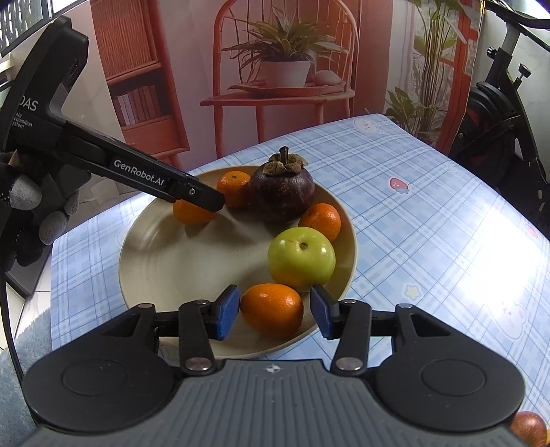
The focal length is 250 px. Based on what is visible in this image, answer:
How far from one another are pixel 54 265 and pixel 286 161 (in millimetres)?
286

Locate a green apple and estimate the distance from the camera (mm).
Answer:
(301, 259), 157 mm

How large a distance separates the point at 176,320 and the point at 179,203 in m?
0.149

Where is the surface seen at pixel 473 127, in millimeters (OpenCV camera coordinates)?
(814, -399, 757)

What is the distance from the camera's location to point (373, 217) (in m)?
0.241

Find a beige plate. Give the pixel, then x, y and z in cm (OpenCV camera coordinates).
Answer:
(158,261), at (-9.7, 3.0, 20.4)

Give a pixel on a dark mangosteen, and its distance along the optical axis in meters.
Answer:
[282,191], 0.200 meters

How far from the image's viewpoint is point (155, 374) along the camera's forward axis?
4.9 cm

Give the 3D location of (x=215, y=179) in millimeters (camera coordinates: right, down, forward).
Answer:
(-59, -48, 260)

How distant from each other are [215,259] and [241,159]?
158mm

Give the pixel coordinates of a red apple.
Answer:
(529, 428)

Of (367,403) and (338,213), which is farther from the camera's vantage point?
(338,213)

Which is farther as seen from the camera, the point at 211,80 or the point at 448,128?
the point at 448,128

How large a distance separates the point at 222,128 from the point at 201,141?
0.076 metres

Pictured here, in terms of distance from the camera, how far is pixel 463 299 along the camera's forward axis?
0.169 m

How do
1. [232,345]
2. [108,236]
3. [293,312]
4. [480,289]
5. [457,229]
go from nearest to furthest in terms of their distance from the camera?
1. [293,312]
2. [232,345]
3. [480,289]
4. [457,229]
5. [108,236]

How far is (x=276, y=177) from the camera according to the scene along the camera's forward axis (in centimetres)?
20.1

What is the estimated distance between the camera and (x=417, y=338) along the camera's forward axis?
2.42 inches

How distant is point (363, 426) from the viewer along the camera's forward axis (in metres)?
0.036

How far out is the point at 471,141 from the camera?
78.7 centimetres

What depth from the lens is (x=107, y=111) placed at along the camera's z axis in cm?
69.4
